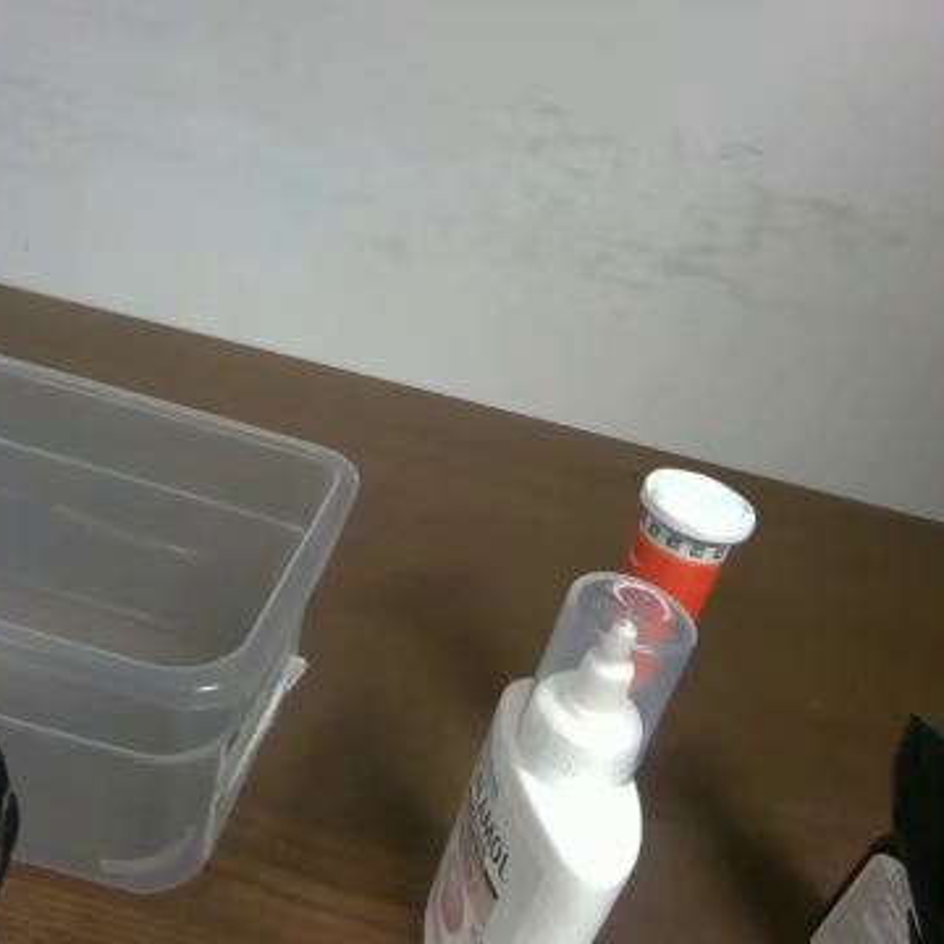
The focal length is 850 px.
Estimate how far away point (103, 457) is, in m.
0.32
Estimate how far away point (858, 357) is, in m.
0.58
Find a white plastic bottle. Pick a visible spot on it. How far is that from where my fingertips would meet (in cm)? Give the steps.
Where the fingertips would meet: at (418, 781), depth ≈ 9.5 cm
White plastic bottle: at (546, 837), depth ≈ 19.2 cm
Forward = object depth − fingertip depth = 19.2 − 9.5 = 9.7 cm
Right of the fingertips ≈ 2.9 cm
Down from the fingertips ≈ 4.9 cm
Straight-line distance = √(forward² + right² + down²) = √(9.7² + 2.9² + 4.9²) = 11.2 cm
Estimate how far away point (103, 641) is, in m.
0.34
